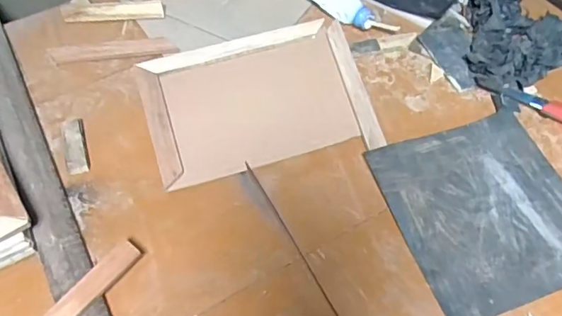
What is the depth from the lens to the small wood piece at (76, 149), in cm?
69.1
